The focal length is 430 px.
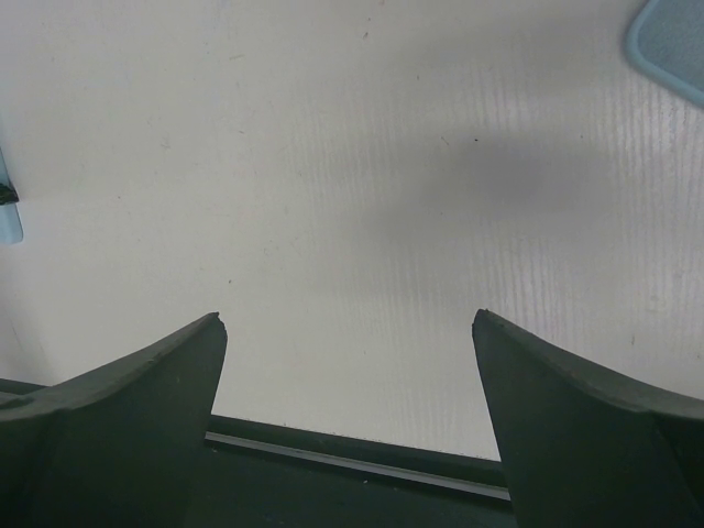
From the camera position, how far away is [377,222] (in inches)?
9.92

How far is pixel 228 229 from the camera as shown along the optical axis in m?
0.301

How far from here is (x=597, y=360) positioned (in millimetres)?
225

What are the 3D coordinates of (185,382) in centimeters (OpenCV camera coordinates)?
(-4.4, 2.9, 11.2)

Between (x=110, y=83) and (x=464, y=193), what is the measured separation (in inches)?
10.27

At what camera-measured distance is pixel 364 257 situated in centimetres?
26.3

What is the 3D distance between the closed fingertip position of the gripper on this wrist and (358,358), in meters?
0.146

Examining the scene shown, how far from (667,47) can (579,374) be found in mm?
158

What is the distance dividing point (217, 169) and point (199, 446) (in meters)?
0.208

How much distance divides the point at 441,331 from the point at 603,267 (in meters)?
0.093

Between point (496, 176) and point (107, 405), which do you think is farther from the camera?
point (496, 176)

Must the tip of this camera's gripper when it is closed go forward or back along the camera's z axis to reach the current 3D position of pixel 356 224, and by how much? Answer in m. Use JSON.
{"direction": "forward", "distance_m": 0.109}

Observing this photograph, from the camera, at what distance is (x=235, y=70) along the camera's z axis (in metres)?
0.259

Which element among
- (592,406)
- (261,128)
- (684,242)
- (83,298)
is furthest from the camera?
(83,298)

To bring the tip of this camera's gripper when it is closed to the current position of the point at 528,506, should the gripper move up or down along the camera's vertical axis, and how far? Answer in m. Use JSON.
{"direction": "down", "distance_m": 0.040}

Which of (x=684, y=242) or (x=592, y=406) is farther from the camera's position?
(x=684, y=242)

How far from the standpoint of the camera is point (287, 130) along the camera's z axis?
25.7 cm

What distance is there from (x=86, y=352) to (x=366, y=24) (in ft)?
1.327

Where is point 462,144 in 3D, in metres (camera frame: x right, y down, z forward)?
(0.056, -0.064, 0.219)

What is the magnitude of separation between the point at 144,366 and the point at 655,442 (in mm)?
96

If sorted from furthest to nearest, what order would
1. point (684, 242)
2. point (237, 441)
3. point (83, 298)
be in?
point (83, 298) > point (237, 441) > point (684, 242)

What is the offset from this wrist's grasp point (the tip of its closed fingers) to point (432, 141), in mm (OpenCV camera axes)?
(43, -85, 75)

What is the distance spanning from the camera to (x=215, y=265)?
12.45 inches

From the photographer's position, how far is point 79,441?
0.069m

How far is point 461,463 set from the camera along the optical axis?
283 millimetres

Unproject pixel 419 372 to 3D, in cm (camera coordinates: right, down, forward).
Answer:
(4.2, 6.5, 27.2)
